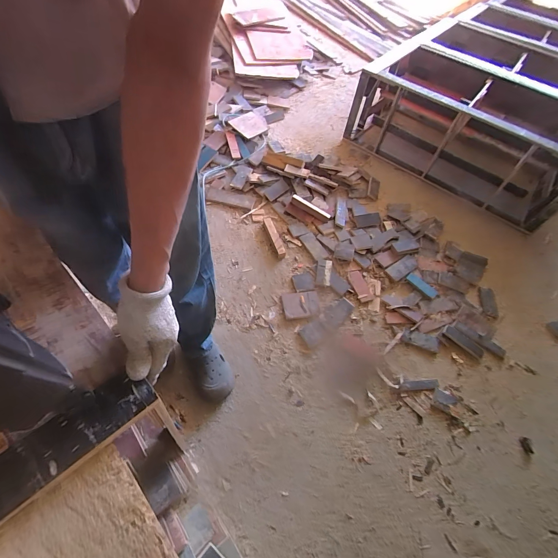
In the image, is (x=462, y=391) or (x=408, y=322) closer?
(x=462, y=391)

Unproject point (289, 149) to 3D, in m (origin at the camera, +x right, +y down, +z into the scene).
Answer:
(0.066, -0.797, 1.838)

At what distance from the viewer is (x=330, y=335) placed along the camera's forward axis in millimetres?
1145

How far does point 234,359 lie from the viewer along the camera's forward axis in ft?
3.56

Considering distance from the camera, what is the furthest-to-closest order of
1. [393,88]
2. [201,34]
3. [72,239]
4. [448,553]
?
[393,88] > [448,553] > [72,239] > [201,34]

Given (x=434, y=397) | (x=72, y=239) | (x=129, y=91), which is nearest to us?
(x=129, y=91)

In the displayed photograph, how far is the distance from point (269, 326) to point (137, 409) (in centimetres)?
79.7

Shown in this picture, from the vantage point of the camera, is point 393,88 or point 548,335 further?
point 393,88

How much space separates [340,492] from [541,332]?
135.6cm

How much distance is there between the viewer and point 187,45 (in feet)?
0.83

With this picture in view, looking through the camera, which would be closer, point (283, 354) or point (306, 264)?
point (283, 354)

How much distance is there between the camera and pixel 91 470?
354mm

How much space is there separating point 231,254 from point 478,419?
1.12 meters

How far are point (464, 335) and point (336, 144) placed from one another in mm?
1304

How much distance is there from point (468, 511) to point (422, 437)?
8.32 inches

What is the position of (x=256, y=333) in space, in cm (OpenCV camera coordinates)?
(-8.7, 20.8, 114.8)

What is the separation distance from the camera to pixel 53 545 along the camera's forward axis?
1.022 ft

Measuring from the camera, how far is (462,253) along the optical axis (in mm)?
1525

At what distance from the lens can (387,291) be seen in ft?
4.32

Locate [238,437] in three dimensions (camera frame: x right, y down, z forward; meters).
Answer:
(-0.129, 0.500, 0.946)

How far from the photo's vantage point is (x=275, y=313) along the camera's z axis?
1203mm

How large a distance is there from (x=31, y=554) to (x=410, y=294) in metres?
1.28

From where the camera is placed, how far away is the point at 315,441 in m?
0.96
